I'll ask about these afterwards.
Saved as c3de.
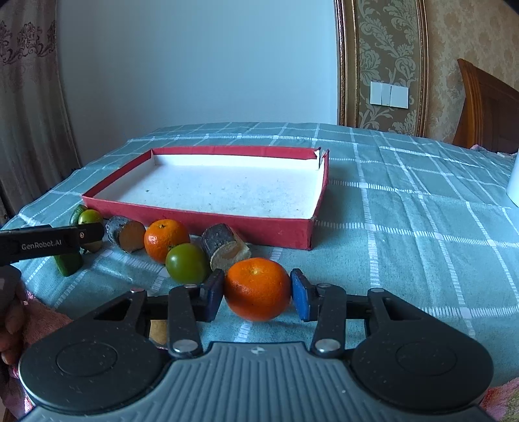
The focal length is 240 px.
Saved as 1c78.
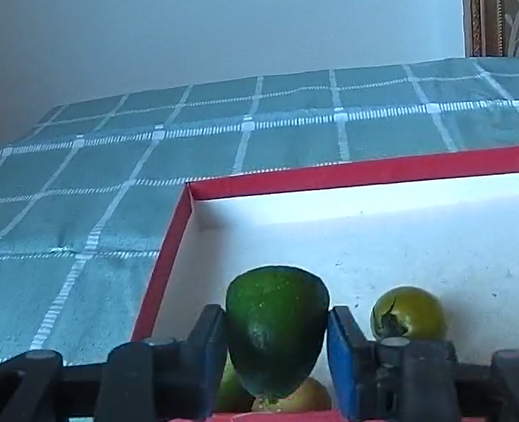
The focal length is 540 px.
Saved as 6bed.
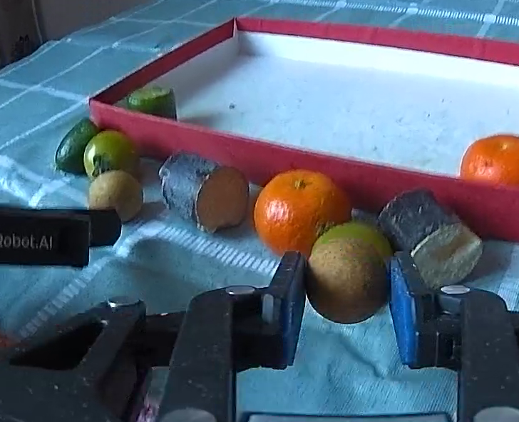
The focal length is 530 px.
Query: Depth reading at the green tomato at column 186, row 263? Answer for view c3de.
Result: Its depth is about 7.1 in.
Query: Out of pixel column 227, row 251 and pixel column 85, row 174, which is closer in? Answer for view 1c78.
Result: Pixel column 227, row 251.
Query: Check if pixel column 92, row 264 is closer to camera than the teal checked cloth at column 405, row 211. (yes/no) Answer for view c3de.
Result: yes
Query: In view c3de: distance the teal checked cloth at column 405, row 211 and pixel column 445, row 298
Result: My estimate is 5.5 in.
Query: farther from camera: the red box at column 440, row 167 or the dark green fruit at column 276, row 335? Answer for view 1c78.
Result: My answer is the red box.
